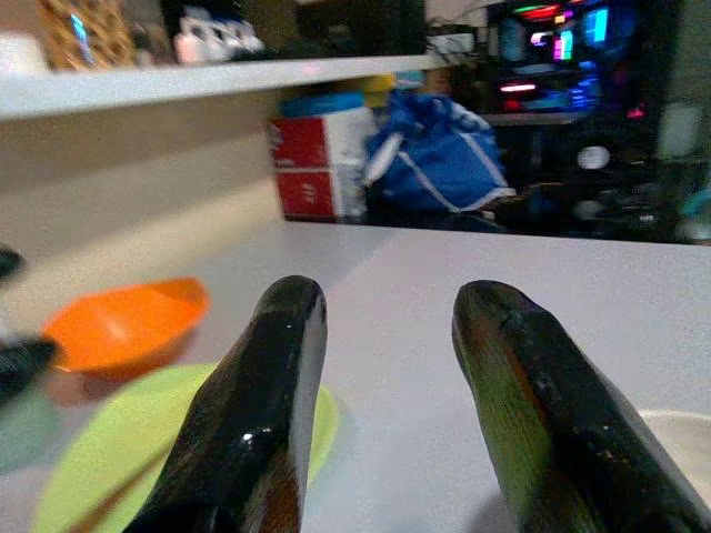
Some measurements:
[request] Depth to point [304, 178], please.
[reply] 935 mm
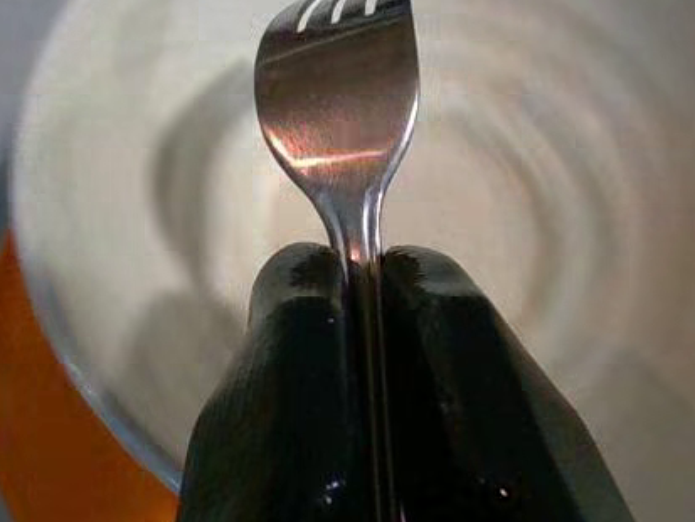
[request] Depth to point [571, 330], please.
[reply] 152 mm
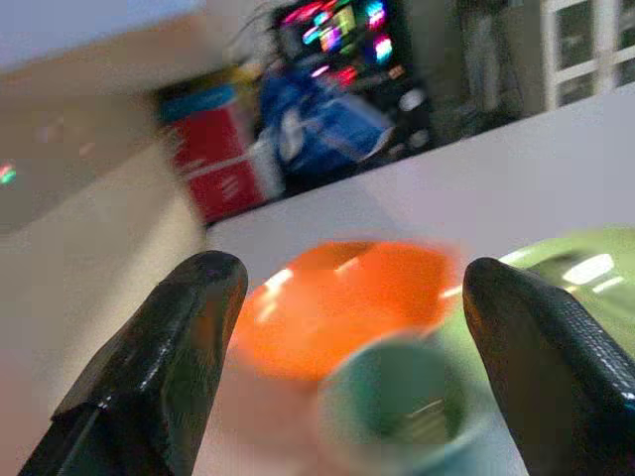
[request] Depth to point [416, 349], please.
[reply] 214 mm
